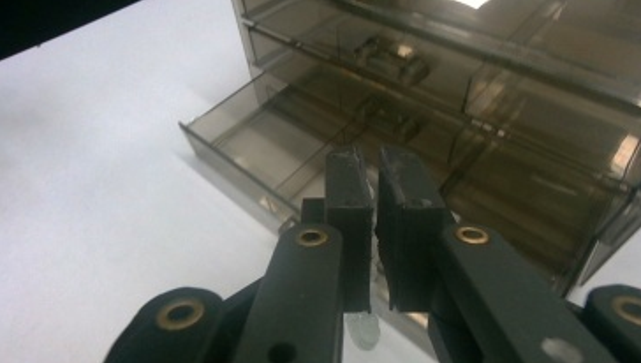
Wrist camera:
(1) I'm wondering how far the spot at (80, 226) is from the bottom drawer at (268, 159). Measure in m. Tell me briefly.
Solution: Just about 0.119 m.
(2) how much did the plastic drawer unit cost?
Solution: can't tell from the photo
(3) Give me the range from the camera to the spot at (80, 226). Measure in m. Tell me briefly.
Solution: Estimated at 0.236 m.
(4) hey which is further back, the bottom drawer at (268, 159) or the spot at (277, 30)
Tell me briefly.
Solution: The bottom drawer at (268, 159), I'd say.
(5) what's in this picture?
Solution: a black two-fingered gripper in front of a see-through, smoky plastic drawer unit with a drawer pulled out, on a white surface.
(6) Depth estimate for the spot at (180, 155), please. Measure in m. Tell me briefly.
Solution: 0.264 m from the camera.
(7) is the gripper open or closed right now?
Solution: it's nearly closed, with just a narrow gap between the fingers.
